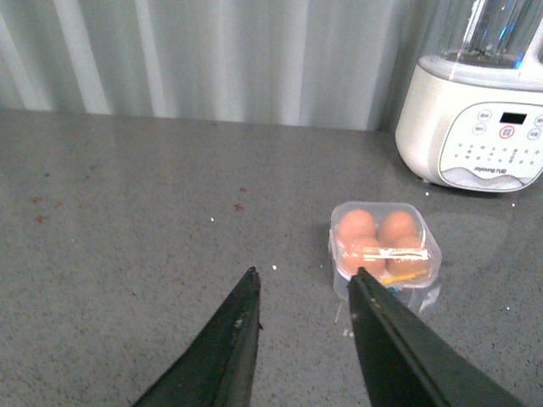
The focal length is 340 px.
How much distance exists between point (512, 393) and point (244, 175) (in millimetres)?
422

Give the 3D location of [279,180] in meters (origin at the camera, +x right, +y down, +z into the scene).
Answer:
(0.014, -0.046, 0.546)

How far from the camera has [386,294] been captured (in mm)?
85

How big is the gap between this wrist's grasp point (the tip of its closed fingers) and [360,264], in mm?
234

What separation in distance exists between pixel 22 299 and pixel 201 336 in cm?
34.5

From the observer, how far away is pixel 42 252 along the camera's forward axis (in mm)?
380

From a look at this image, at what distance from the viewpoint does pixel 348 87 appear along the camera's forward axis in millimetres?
702

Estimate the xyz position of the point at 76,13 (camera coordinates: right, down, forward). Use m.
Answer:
(-0.372, -0.375, 0.643)

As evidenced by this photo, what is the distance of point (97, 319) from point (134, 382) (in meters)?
0.08

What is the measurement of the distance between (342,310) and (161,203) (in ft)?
0.93

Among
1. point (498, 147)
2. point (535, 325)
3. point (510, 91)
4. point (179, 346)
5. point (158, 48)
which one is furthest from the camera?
point (158, 48)

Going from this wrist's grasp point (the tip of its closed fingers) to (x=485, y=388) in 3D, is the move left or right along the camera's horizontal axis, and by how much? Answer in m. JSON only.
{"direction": "right", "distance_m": 0.028}

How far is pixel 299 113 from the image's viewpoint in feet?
2.42

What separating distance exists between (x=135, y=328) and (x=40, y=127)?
59.1 cm

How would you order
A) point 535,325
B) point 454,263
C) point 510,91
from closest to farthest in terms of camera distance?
1. point 535,325
2. point 454,263
3. point 510,91

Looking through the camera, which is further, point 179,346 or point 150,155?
point 150,155

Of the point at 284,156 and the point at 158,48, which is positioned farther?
the point at 158,48

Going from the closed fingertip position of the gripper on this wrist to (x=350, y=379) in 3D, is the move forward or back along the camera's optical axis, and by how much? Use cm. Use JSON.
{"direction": "forward", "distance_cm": 17.1}

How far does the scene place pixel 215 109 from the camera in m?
0.74

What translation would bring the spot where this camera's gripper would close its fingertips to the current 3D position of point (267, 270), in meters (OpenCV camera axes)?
(-0.012, 0.047, 0.271)

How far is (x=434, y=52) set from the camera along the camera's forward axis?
516 millimetres

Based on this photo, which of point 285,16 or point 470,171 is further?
point 285,16

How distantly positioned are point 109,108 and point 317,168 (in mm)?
495

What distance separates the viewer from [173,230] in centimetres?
42.4

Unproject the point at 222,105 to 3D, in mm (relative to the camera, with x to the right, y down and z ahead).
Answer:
(-105, -224, 736)

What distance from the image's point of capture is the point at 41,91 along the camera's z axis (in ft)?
2.41

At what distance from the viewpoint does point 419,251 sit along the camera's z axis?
1.050 ft
